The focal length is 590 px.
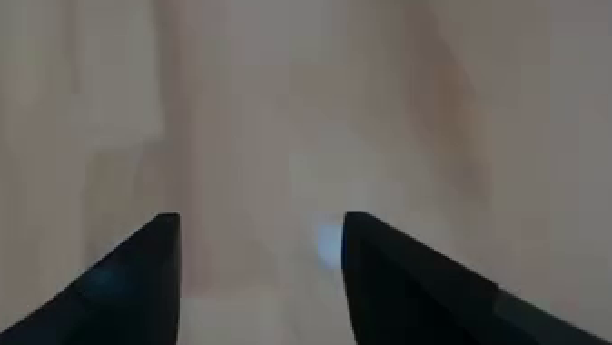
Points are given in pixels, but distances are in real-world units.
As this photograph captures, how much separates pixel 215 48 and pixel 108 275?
9.14 inches

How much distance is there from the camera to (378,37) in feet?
0.927

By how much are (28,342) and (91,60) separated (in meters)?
0.272

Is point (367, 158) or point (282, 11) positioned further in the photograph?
point (282, 11)

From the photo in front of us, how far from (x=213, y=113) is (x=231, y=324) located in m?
0.099

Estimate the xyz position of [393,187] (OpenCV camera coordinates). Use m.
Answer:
(0.036, 0.006, 0.263)

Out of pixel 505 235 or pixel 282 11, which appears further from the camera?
pixel 282 11

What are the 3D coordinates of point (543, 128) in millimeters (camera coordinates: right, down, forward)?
(96, -19, 261)

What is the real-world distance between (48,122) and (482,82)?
0.214 meters

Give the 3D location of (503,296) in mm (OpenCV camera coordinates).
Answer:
(23, 15, 76)

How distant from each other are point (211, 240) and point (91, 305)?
202 mm

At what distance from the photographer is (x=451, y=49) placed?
0.276m

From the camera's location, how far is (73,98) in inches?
11.73

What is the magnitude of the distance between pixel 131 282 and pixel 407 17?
0.238m

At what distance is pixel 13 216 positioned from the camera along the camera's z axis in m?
0.284

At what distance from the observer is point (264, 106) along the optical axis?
0.924ft

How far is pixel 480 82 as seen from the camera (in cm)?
27.0

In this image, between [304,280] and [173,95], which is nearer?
[304,280]

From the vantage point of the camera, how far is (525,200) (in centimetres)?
25.5

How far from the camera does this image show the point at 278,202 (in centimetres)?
26.8

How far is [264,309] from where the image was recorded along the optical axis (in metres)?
0.256
